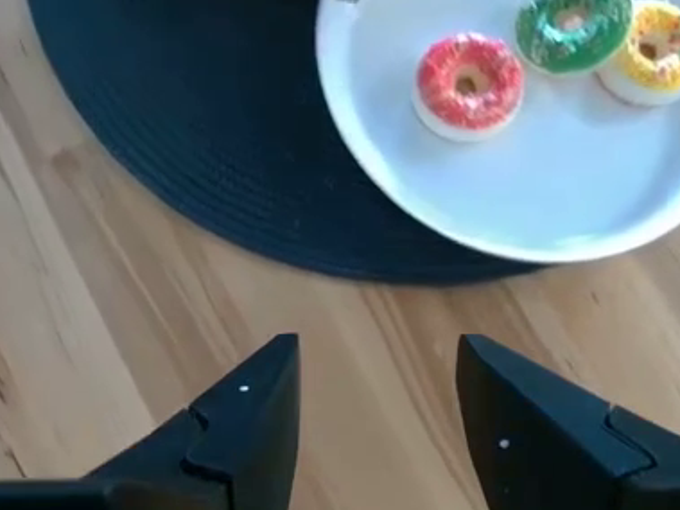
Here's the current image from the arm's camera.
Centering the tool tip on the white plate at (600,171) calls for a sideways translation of 11.0 cm to the right.
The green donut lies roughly 20.5 cm from the fingertips.
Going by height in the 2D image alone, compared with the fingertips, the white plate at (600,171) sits higher.
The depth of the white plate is 26.3 cm.
